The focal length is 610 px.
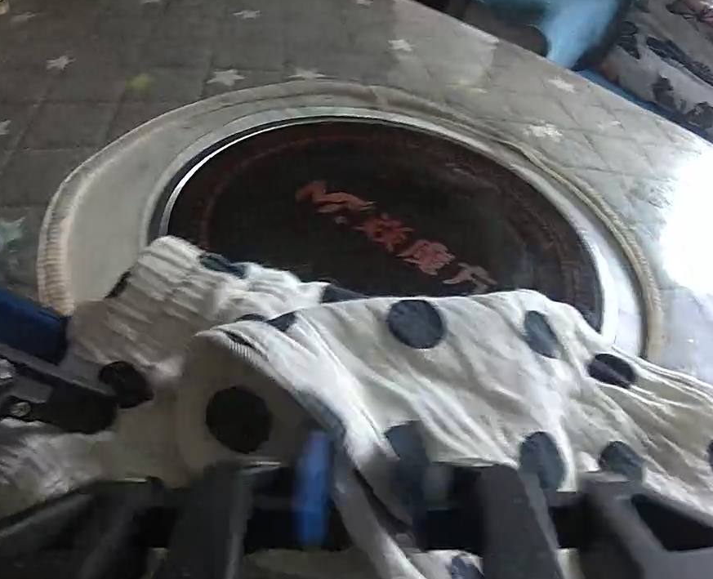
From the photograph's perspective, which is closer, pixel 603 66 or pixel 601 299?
pixel 601 299

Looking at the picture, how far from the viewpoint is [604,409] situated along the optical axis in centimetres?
20.2

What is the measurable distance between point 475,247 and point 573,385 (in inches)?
5.00

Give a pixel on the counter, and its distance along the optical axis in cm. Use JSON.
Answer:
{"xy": [277, 33], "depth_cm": 48.3}

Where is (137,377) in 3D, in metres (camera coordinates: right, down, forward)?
(-0.073, 0.029, 0.193)

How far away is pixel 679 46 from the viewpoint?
1429 mm

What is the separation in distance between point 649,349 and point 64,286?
0.282 m

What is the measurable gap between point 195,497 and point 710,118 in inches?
65.35

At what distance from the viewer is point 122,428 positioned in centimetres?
18.7

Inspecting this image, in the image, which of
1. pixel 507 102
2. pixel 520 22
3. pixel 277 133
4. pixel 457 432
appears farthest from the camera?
pixel 520 22

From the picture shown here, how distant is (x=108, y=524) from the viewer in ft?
0.239

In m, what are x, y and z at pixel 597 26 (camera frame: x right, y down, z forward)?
(0.643, -0.705, 1.425)

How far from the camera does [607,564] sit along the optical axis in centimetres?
6.8

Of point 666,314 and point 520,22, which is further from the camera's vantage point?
point 520,22

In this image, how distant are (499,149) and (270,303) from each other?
249mm

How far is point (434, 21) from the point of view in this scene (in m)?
0.572

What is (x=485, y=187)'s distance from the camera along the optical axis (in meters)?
0.364

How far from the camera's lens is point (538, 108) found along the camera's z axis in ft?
1.518
